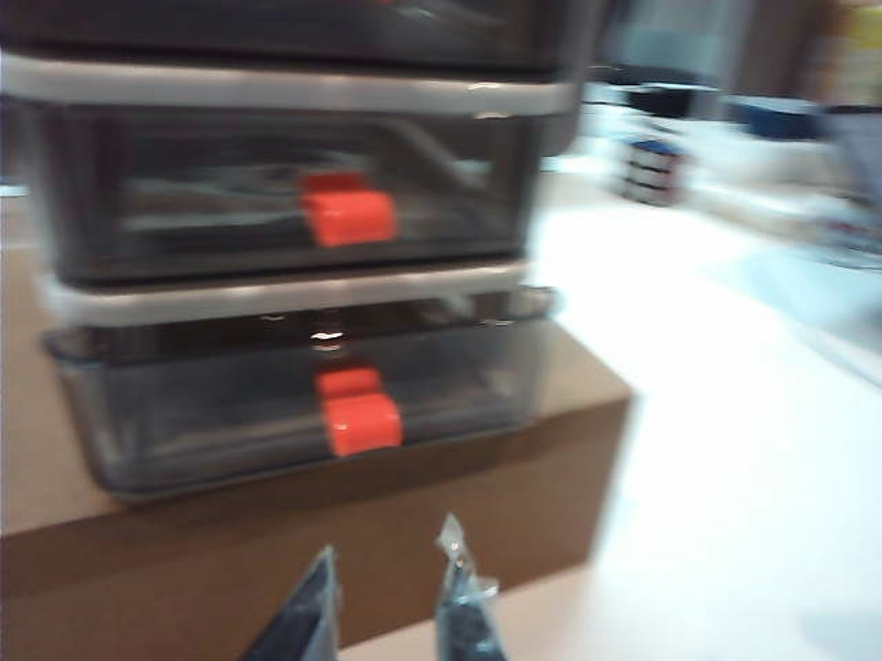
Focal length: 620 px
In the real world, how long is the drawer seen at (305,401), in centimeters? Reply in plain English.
The real-world length of the drawer seen at (305,401) comes to approximately 13.7 centimeters.

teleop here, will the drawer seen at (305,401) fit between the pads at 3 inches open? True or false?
true

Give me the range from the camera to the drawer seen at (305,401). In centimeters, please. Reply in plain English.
In camera coordinates, the drawer seen at (305,401) has a depth of 18.3 centimeters.

